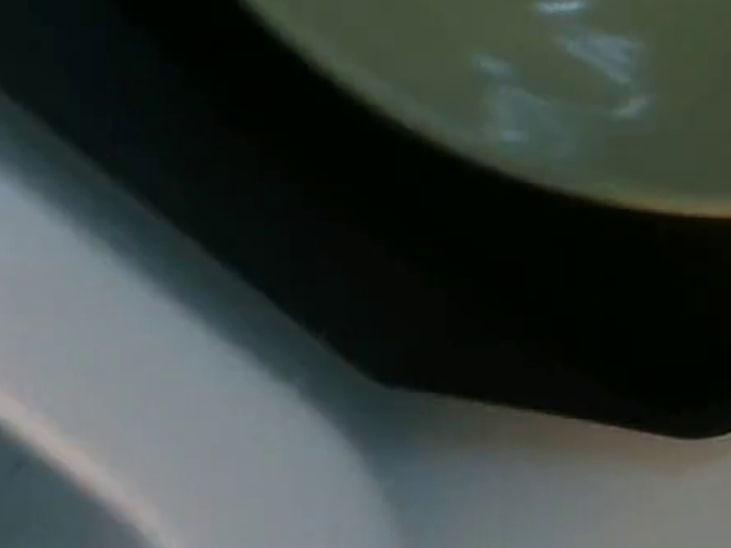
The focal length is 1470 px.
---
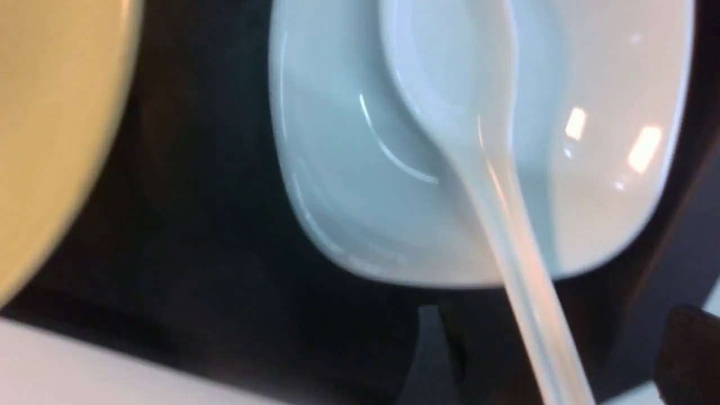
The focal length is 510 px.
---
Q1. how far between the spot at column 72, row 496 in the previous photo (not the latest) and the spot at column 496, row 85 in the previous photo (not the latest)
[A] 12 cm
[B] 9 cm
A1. A

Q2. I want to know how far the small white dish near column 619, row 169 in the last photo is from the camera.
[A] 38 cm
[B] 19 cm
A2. B

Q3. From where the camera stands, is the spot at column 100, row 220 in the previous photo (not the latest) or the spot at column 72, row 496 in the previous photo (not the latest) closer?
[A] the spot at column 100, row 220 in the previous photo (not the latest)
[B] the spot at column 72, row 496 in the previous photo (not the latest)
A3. B

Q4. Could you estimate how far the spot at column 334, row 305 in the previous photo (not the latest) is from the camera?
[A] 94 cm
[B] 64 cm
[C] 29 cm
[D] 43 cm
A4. C

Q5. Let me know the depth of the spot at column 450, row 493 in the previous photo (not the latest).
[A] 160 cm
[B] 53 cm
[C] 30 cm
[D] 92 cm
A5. C

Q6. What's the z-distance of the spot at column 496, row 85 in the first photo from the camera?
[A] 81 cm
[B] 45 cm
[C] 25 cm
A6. C

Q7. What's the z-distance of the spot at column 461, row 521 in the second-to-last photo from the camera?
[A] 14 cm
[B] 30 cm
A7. B

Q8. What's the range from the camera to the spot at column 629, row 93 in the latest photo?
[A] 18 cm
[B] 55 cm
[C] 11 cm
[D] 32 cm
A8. A

